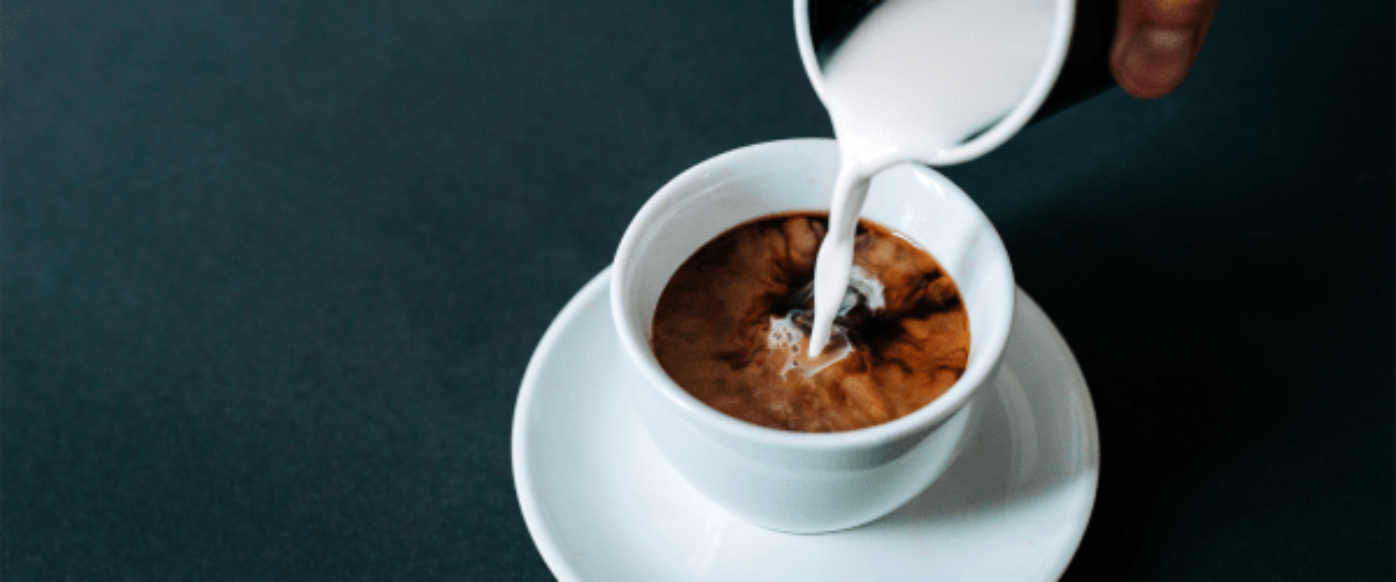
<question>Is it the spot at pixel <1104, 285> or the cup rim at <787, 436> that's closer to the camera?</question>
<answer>The cup rim at <787, 436>.</answer>
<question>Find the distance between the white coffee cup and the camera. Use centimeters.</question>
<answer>About 32.8 centimeters.</answer>
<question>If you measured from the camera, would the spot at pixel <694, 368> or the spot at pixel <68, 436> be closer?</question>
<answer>The spot at pixel <694, 368>.</answer>
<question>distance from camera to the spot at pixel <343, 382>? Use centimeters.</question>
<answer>About 45.3 centimeters.</answer>
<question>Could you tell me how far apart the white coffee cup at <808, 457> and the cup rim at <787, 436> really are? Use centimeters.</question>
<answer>About 0.8 centimeters.</answer>
